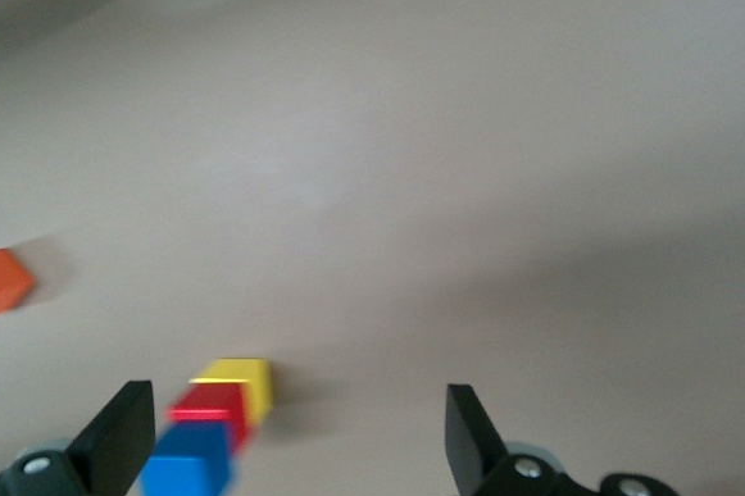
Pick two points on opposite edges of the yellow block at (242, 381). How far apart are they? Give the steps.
True size ~ 6.6 cm
Edge pixels: (215, 361), (271, 402)
Apparent size = sqrt((271 - 215)**2 + (402 - 361)**2) = 69 px
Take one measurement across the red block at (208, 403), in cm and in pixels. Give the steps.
True size ~ 5.6 cm
Edge pixels: (187, 392), (245, 422)
Apparent size = sqrt((245 - 187)**2 + (422 - 392)**2) = 65 px
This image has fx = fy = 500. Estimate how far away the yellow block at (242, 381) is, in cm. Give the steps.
Distance = focal length * true size / apparent size = 500 * 6.6 / 69 = 47.8 cm
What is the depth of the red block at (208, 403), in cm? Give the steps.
Distance = focal length * true size / apparent size = 500 * 5.6 / 65 = 43.1 cm
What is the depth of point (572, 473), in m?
0.434
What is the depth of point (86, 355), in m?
0.514
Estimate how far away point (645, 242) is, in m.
0.403
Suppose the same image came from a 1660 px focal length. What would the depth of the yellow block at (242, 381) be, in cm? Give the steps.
Distance = focal length * true size / apparent size = 1660 * 6.6 / 69 = 158.8 cm
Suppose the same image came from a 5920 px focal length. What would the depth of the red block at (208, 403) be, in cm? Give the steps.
Distance = focal length * true size / apparent size = 5920 * 5.6 / 65 = 510.0 cm
